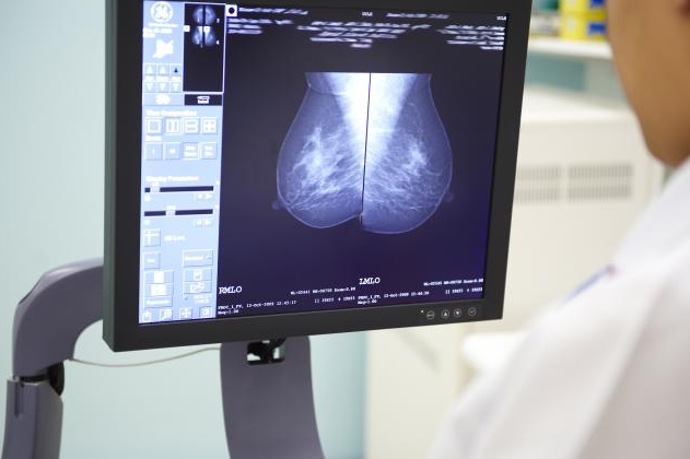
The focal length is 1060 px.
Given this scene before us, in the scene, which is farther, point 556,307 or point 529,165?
point 529,165

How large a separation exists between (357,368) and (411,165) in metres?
1.67

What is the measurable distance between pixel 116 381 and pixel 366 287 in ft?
5.11

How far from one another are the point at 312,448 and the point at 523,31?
472 millimetres

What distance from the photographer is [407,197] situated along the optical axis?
3.32ft

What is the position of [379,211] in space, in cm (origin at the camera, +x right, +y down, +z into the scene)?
(3, -2, 101)

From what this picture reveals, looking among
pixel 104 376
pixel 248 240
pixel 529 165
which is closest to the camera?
pixel 248 240

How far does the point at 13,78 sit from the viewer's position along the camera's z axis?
2.30 metres

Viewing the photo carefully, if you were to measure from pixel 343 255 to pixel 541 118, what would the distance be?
3.72 ft

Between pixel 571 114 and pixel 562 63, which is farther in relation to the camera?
pixel 562 63

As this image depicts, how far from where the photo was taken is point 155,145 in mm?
908

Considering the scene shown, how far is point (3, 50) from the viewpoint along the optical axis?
2.29 meters

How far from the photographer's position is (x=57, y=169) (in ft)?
7.69

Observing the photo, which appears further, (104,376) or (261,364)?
(104,376)

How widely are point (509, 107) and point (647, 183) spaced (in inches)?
46.6

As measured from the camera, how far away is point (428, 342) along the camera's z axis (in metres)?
2.20

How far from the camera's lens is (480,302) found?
3.50 feet

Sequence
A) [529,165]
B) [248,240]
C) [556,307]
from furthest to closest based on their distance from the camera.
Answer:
[529,165], [248,240], [556,307]

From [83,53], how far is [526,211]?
40.6 inches

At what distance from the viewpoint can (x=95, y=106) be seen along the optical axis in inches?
92.4

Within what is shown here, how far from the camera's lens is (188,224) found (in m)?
0.94

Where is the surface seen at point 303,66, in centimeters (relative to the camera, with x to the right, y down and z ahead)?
(-4, -15, 94)

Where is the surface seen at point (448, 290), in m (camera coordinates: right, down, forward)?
(0.10, 0.06, 1.05)
